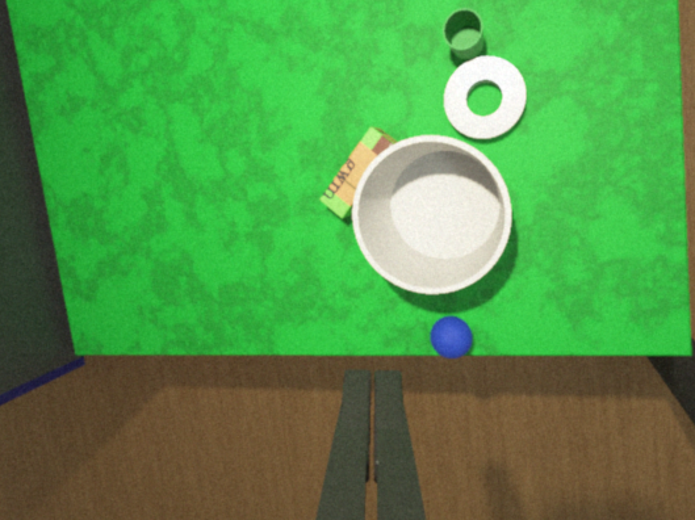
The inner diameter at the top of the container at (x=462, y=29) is 2.9 centimetres.
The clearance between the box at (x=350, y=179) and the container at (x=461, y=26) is 9.2 centimetres.
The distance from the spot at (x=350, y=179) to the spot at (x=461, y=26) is 16.7 centimetres.
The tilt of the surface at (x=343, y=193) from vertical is 90°.
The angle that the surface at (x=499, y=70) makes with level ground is 0°.
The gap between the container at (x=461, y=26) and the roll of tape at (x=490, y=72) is 0.4 centimetres.
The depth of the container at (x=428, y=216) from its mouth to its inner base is 9.2 centimetres.
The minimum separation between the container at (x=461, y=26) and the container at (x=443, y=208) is 7.2 centimetres.
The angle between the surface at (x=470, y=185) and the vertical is 90°.
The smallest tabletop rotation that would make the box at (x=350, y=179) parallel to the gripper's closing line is 53°.
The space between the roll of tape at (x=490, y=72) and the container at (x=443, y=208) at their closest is 1.1 centimetres.
